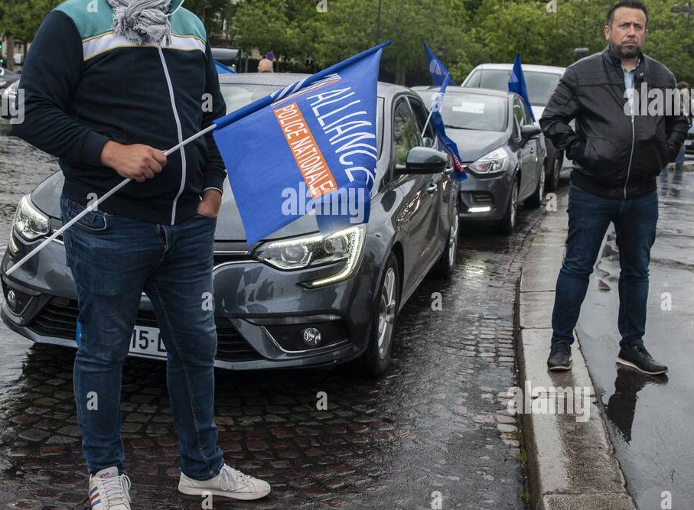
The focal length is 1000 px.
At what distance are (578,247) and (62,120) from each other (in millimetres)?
3229

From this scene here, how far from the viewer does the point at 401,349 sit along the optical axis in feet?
20.0

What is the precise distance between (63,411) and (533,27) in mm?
55908

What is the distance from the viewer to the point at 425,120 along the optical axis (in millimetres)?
7680

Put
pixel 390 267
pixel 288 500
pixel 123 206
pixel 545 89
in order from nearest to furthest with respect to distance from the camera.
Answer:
pixel 123 206
pixel 288 500
pixel 390 267
pixel 545 89

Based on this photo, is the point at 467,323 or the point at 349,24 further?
the point at 349,24

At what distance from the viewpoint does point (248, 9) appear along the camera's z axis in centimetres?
6529

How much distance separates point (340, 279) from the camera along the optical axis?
4.82 metres

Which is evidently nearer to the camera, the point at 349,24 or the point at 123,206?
the point at 123,206

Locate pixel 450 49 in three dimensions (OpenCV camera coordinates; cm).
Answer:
(563, -1122, 5432)

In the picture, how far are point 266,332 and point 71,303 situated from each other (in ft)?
3.16

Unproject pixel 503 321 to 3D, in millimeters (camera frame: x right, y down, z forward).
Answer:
(1104, 468, 7057)

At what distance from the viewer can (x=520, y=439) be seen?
4637 mm

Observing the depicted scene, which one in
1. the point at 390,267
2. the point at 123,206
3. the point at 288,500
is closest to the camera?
the point at 123,206

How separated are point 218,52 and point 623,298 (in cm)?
806

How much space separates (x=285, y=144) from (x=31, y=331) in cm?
202

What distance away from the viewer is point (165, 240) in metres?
3.31

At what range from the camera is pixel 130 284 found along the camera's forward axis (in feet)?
10.8

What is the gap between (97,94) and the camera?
3149mm

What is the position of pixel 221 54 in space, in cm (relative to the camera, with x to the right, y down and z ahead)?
(-161, -257, 1271)

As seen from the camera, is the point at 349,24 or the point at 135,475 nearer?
the point at 135,475

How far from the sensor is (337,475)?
13.3 feet

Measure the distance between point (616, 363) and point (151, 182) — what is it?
3371 millimetres
